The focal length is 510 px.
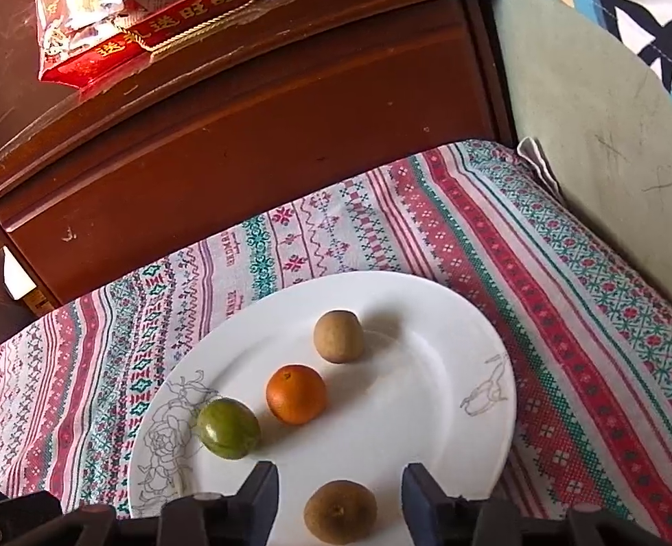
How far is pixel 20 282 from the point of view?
571 millimetres

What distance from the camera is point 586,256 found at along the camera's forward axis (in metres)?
0.260

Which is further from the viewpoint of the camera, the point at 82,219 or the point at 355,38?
the point at 82,219

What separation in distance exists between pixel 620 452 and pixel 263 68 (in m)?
0.330

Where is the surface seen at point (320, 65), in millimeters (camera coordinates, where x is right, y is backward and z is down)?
(-11, -357, -155)

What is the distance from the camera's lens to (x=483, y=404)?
8.32 inches

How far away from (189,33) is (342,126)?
7.90 inches

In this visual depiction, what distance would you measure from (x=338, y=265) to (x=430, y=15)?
20.0cm

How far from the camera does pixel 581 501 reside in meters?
0.169

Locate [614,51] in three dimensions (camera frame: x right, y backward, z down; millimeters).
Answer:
(131, -203, -112)

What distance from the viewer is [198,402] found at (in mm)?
281

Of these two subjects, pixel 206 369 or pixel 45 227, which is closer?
pixel 206 369

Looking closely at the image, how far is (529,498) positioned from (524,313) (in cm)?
10.2

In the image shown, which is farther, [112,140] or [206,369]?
[112,140]

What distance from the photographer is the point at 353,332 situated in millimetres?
261

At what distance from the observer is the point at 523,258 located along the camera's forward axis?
287 millimetres

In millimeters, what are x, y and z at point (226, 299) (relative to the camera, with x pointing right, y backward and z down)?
(-79, -364, 18)

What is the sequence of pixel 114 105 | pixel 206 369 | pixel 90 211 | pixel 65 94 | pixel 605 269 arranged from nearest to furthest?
pixel 605 269 → pixel 206 369 → pixel 114 105 → pixel 90 211 → pixel 65 94

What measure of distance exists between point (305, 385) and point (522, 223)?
17.1 centimetres

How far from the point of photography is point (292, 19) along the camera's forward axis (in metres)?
0.323

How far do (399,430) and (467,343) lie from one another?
0.054 m

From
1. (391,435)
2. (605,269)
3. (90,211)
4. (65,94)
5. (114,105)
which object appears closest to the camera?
(391,435)

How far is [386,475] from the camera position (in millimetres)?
209
